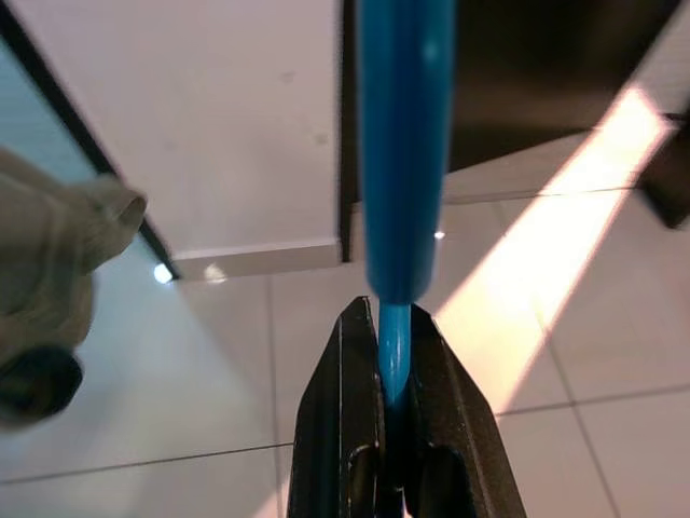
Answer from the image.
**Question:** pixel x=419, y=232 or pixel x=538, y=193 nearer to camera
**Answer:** Pixel x=419, y=232.

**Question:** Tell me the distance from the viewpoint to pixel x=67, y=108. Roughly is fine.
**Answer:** Roughly 54 centimeters.

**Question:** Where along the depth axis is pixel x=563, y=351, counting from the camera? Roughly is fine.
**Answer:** Roughly 86 centimeters.

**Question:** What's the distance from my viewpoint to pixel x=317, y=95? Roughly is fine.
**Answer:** Roughly 57 centimeters.

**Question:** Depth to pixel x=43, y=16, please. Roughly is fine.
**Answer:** Roughly 45 centimeters.

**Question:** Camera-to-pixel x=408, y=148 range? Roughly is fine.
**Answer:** Roughly 6 centimeters.

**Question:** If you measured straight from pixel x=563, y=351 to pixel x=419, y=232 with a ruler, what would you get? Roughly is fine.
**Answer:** Roughly 91 centimeters.

